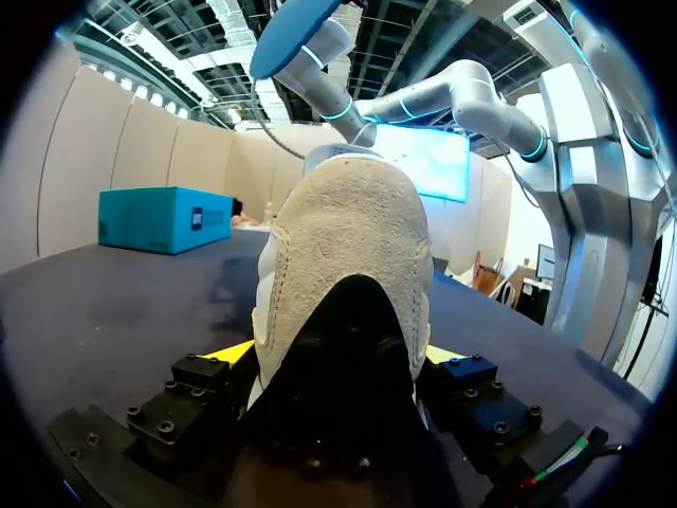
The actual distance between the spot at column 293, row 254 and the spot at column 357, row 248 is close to 2.3 centimetres.
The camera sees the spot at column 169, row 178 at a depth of 183.4 centimetres.
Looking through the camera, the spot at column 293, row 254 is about 8.2 centimetres away.
